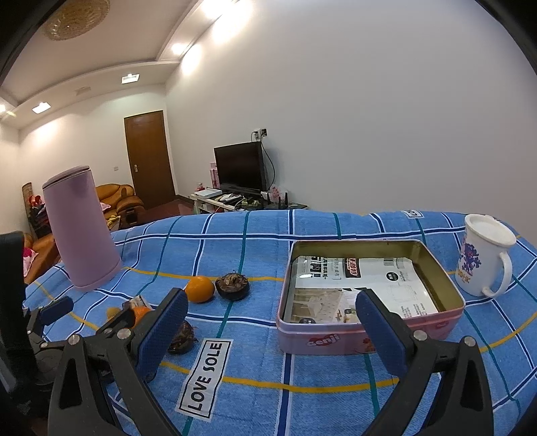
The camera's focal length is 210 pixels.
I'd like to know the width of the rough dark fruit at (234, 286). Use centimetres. ~4.2 cm.
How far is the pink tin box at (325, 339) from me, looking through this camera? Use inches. ~6.4 in.
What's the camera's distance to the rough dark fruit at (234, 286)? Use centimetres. ~25.8 cm.
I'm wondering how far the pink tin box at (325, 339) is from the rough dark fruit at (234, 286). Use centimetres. ~13.9 cm.
